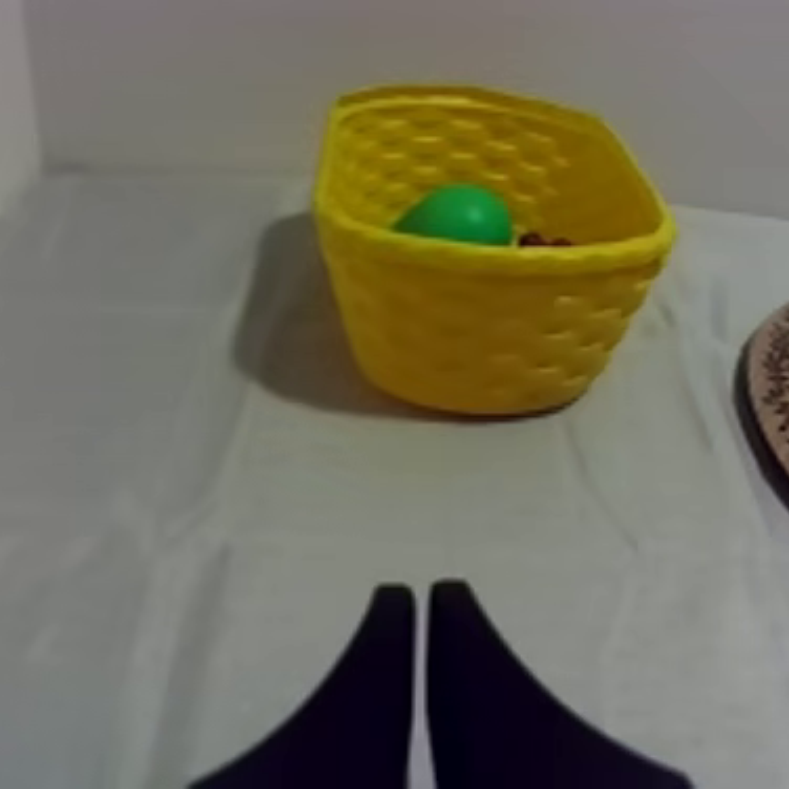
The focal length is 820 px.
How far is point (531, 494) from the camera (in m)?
0.392
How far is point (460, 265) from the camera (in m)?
0.350
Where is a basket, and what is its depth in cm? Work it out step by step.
Location: (483, 324)
Edges: (315, 220), (647, 286)
Apparent size = √((647 - 315)² + (286 - 220)²) = 338 px
Actual size ≈ 16.4 cm
Distance from the camera = focal length × actual size / apparent size = 820 × 16.4 / 338 = 39.8 cm
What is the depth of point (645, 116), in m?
0.617
